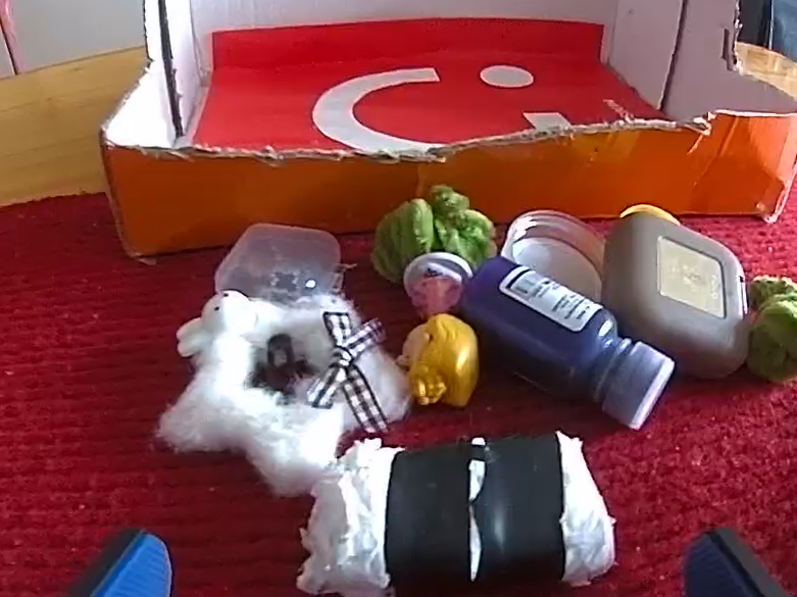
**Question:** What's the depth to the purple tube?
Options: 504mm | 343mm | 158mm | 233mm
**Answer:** 158mm

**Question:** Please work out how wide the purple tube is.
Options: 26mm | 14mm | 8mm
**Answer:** 26mm

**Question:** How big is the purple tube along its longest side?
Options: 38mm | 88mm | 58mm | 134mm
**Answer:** 58mm

